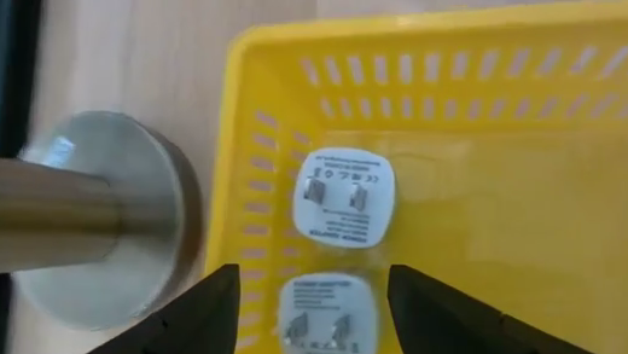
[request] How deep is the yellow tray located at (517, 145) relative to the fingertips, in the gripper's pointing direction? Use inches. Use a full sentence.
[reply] The forward offset of the yellow tray located at (517, 145) from the gripper's fingertips along the tool axis is 1.4 inches.
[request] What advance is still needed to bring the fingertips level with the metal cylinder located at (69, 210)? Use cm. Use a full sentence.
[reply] The axial distance from the jaws to the metal cylinder located at (69, 210) is 4.1 centimeters.
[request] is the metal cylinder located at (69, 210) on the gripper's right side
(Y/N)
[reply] N.
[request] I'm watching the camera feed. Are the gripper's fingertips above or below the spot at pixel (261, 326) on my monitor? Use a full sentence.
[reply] The gripper's fingertips appear above the spot at pixel (261, 326) in the photo.
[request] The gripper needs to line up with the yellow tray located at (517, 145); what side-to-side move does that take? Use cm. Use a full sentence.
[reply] The lateral move that lines the hand up with the yellow tray located at (517, 145) is 7.1 centimeters right.
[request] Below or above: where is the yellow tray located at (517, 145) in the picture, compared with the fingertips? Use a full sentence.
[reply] In the picture, the yellow tray located at (517, 145) is above the fingertips.
